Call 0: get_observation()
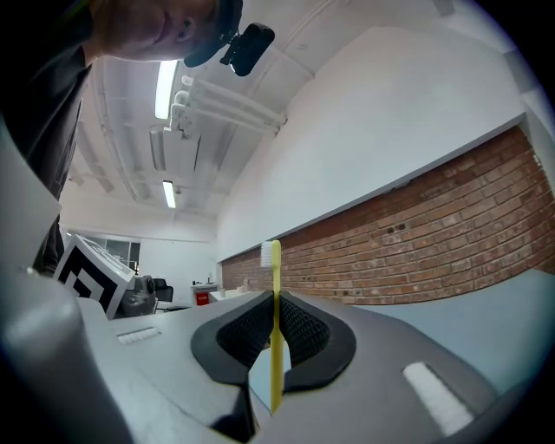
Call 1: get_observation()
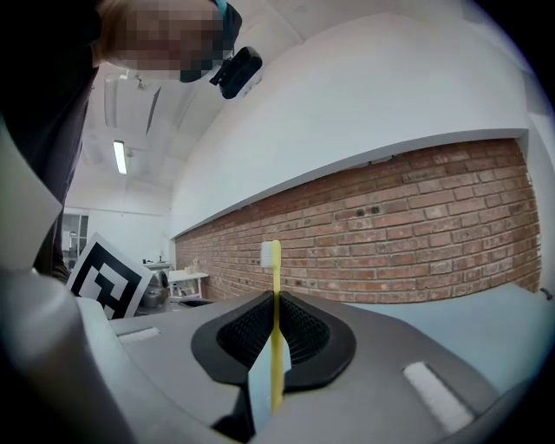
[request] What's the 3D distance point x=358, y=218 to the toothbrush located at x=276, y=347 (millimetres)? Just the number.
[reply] 618
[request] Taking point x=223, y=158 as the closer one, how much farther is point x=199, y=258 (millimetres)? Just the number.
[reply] 578
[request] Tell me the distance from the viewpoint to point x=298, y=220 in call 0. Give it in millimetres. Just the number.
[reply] 1090
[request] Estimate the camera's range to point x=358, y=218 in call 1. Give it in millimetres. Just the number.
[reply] 559
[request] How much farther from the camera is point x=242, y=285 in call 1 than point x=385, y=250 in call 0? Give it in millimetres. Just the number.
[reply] 435
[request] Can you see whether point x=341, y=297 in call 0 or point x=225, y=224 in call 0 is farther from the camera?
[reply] point x=225, y=224 in call 0
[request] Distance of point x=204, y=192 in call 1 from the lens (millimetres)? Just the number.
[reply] 1445
